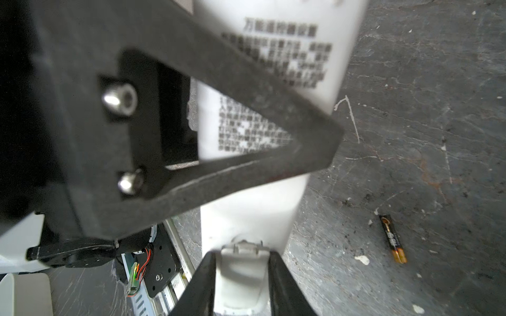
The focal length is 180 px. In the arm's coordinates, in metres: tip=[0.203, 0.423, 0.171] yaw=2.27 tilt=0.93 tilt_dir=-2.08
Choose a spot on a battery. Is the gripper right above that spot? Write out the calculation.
Battery: pixel (387, 223)
Going straight down, the gripper lands at: (240, 259)
Error right in the picture ~ 0.101 m
Error up in the picture ~ 0.021 m
Picture right, in the arm's axes = (cos(yaw), sin(yaw)) = (cos(2.27), sin(2.27)) = (-0.644, 0.765)
Picture up, in the arm's axes = (-sin(yaw), cos(yaw)) = (-0.765, -0.644)
Move = error right * picture right + error up * picture up = 0.101 * (-0.644, 0.765) + 0.021 * (-0.765, -0.644) = (-0.081, 0.064) m
Goal = tip + move = (0.203, 0.423) + (-0.081, 0.064) = (0.122, 0.487) m
Distance to move = sqrt((-0.081)**2 + 0.064**2) = 0.103 m
Lined up (within 0.02 m)? 0.103 >= 0.02, so no
